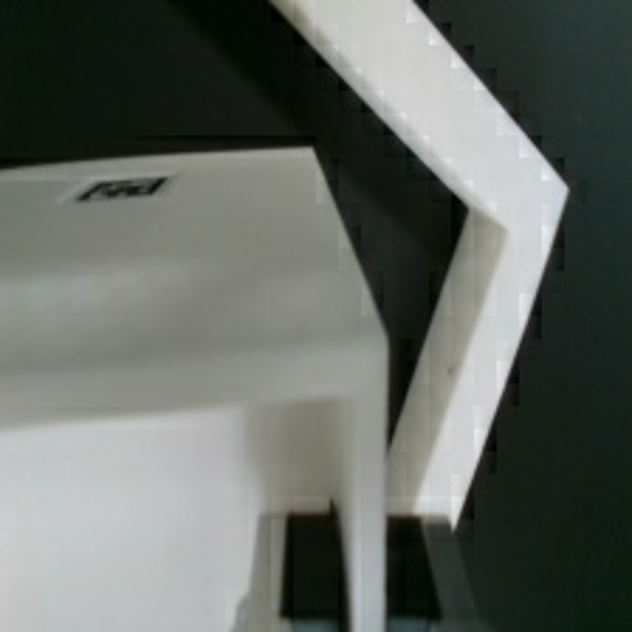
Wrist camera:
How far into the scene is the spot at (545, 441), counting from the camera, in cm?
around 23.3 cm
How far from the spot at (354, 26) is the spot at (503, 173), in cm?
around 6.6 cm
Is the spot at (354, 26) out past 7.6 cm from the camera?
yes
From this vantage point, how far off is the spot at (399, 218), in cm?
around 19.7 cm
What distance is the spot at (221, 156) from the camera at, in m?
around 0.175 m
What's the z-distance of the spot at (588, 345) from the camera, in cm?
around 22.9 cm
